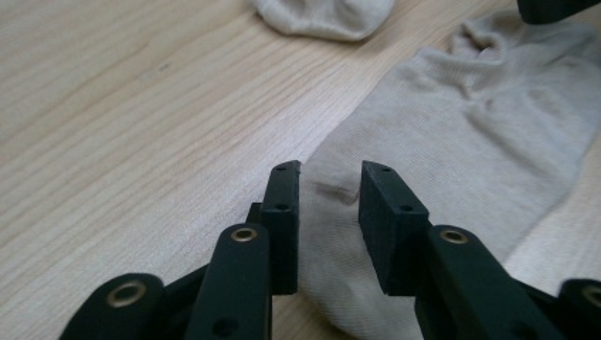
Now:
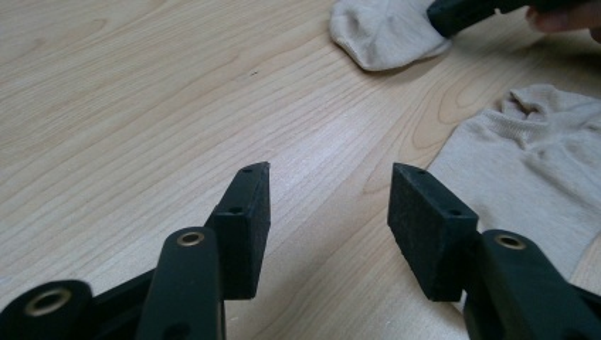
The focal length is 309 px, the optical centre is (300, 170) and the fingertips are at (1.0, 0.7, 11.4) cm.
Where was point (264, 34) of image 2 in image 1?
[185, 9]
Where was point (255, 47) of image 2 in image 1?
[172, 28]
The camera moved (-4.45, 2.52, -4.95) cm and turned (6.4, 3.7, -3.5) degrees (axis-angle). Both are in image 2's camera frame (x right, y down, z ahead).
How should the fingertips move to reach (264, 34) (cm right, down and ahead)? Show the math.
Same point in image 1: (185, 9)
Lens distortion: small
Corrected for the turn = (185, 9) rotated by (-6.4, -3.7, 3.5) degrees = (177, 40)
Parallax in x = 177 - 264 = -87 px
Pixels from centre = 177 - 300 = -123 px
Depth = (focal length * move right - pixels from centre * move ahead) / parallax = (309 * (-4.45) - (-123) * (-4.95)) / (-87) = (-1375.05 - 608.85) / (-87) = -1983.9 / (-87) = 22.8 cm
Right of the camera = (x - centre x) * depth / focal length = (264 - 300) * 22.8 / 309 = -2.7 cm
Down from the camera = (y - centre y) * depth / focal length = (34 - 170) * 22.8 / 309 = -10.0 cm
From the fingertips = (right, down, depth) - fingertips = (-2.7, -10.0, 22.8) - (1.0, 0.7, 11.4) = (-3.7, -10.7, 11.4) cm
If I closed now, would that point be between the fingertips? no
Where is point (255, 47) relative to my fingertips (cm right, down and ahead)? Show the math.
Same point in image 1: (172, 28)
Lens distortion: small
Corrected for the turn = (172, 28) rotated by (-6.4, -3.7, 3.5) degrees = (162, 57)
Parallax in x = 162 - 255 = -93 px
Pixels from centre = 162 - 300 = -138 px
Depth = (focal length * move right - pixels from centre * move ahead) / parallax = (309 * (-4.45) - (-138) * (-4.95)) / (-93) = (-1375.05 - 683.1) / (-93) = -2058.15 / (-93) = 22.1 cm
Right of the camera = (x - centre x) * depth / focal length = (255 - 300) * 22.1 / 309 = -3.2 cm
Down from the camera = (y - centre y) * depth / focal length = (47 - 170) * 22.1 / 309 = -8.8 cm
From the fingertips = (right, down, depth) - fingertips = (-3.2, -8.8, 22.1) - (1.0, 0.7, 11.4) = (-4.2, -9.5, 10.7) cm
If I closed now, would that point be between the fingertips? no
